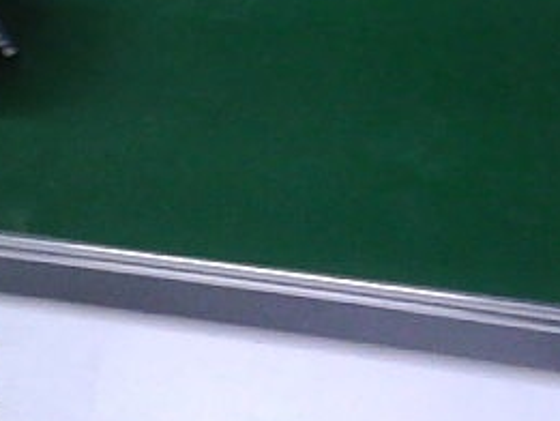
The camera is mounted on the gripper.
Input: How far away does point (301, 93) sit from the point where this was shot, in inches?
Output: The depth is 11.3 inches.
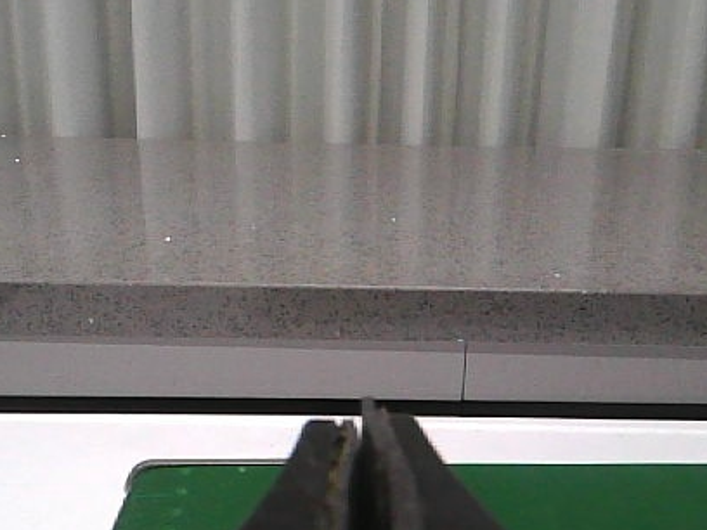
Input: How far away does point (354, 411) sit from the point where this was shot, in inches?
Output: The depth is 23.8 inches.
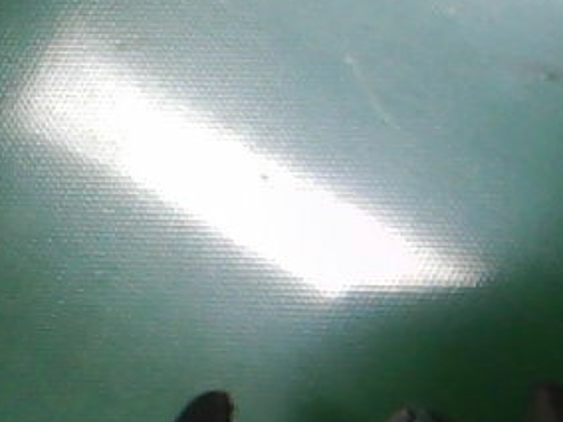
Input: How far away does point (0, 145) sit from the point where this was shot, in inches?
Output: The depth is 6.8 inches.
